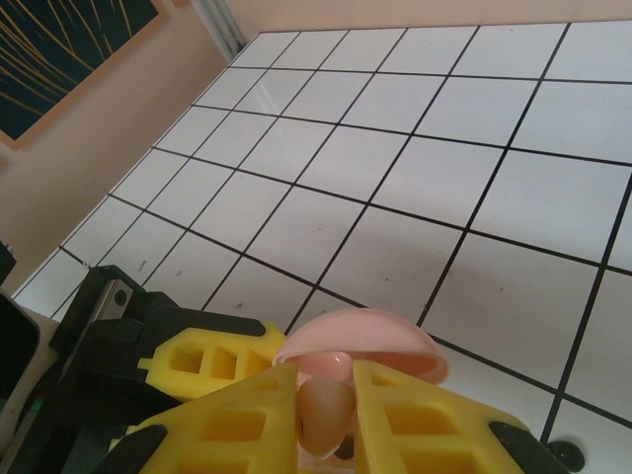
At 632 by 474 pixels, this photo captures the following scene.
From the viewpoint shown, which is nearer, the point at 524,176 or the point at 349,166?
the point at 524,176

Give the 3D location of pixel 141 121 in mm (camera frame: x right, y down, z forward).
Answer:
(-300, -205, 668)

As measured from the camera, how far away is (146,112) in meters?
0.671

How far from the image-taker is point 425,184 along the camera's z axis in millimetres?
378

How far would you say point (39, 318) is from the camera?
12.9 centimetres

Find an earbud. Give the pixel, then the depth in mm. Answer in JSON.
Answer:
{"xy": [324, 420], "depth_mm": 81}

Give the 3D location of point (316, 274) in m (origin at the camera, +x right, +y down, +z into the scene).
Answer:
(0.001, 0.031, 0.366)

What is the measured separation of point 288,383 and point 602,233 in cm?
30.9

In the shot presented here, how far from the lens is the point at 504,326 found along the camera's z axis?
0.280m

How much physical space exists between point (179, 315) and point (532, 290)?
0.850ft

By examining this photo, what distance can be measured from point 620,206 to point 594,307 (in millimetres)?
90

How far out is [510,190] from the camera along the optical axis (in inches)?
13.44

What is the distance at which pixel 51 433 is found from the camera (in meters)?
0.110

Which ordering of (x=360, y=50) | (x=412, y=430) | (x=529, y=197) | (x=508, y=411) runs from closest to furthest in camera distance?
(x=412, y=430) < (x=508, y=411) < (x=529, y=197) < (x=360, y=50)

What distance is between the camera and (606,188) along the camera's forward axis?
309 mm

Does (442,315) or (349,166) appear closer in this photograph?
(442,315)

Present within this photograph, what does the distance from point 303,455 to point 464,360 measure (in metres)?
0.212

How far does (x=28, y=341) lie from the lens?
121mm
